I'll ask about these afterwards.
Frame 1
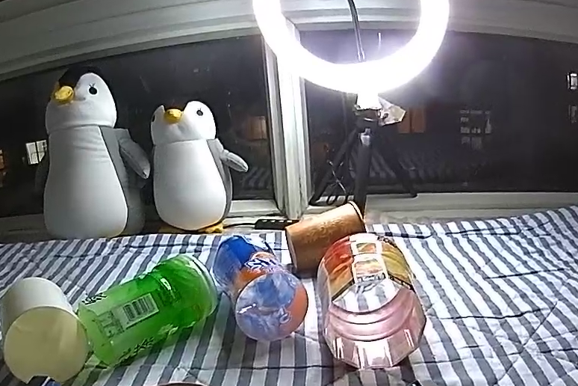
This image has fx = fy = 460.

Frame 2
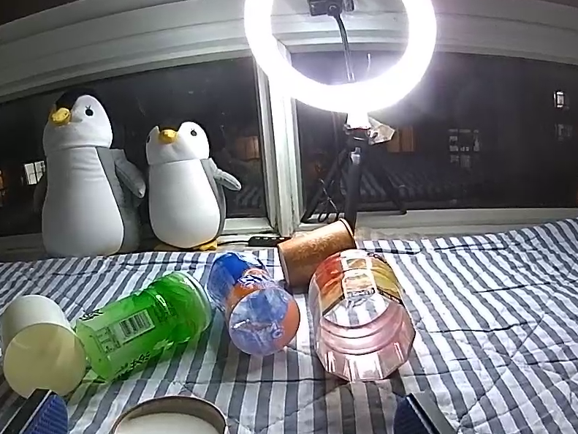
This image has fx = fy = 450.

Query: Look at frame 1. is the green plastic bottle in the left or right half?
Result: Left
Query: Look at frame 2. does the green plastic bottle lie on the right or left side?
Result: Left
